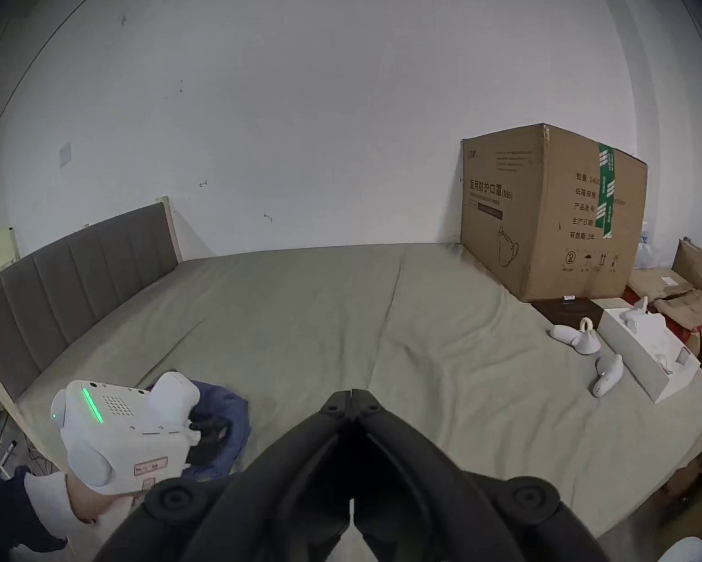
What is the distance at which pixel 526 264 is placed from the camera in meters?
0.619

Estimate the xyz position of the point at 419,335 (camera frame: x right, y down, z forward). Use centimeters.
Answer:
(14.9, 11.7, 53.6)

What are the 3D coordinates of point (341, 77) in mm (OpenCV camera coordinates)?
(-38, -897, 900)

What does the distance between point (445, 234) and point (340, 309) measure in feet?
2.536

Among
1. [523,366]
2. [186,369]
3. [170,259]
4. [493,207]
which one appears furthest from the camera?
[170,259]

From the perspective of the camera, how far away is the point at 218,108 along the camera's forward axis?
37.57 inches

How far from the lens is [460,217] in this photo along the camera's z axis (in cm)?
114.1

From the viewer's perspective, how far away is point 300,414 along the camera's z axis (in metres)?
0.365

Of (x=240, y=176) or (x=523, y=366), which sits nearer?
(x=523, y=366)

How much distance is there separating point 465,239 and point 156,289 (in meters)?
1.405

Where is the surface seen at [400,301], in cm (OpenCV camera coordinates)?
(13.3, 5.4, 68.1)

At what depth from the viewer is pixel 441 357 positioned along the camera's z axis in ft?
1.525

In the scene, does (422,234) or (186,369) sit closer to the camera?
(186,369)

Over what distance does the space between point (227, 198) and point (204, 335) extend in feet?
2.712

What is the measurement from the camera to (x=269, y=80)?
905mm

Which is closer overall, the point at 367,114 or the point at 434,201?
the point at 367,114

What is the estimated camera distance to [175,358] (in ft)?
1.618

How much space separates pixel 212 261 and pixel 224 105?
0.783 metres

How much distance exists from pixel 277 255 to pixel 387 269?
53.7 centimetres

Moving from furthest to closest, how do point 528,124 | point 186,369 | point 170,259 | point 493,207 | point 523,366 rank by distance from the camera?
point 170,259 > point 528,124 > point 493,207 > point 186,369 > point 523,366

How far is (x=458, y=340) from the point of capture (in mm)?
506

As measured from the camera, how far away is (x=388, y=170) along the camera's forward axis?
3.527ft

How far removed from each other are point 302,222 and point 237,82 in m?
0.789
